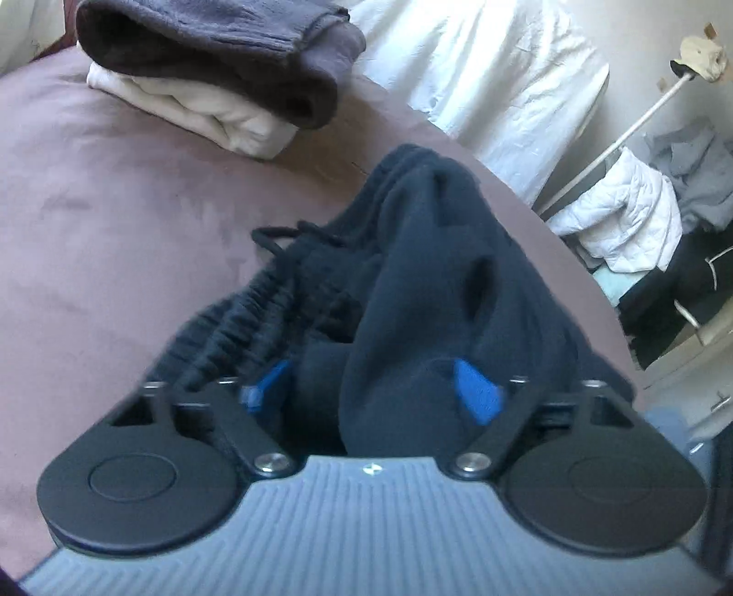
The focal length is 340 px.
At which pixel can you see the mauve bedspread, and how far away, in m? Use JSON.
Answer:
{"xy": [114, 220], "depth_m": 0.165}

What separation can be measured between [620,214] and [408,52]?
3.314ft

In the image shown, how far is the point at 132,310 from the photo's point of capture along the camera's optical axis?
0.150 meters

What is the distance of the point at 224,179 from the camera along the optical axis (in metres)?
0.243

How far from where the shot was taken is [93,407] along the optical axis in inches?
4.44

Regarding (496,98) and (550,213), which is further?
(550,213)

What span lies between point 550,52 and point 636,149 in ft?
2.431

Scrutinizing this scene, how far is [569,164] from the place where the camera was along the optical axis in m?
1.130

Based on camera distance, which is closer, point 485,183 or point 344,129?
point 344,129

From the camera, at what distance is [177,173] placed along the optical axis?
21.6 cm

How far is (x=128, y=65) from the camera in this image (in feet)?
0.578

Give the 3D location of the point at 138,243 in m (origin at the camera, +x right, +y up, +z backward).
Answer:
(-0.139, 0.029, -0.170)

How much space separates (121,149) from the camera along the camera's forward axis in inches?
7.51

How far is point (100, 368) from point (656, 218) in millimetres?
1625

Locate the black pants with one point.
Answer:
[431,275]

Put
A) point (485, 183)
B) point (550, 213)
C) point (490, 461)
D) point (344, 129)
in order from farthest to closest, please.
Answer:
point (550, 213), point (485, 183), point (344, 129), point (490, 461)

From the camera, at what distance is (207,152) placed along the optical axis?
0.807ft

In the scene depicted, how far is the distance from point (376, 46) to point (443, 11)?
0.221m

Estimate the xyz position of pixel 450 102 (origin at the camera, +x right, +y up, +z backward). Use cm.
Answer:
(21.9, 52.3, -83.1)
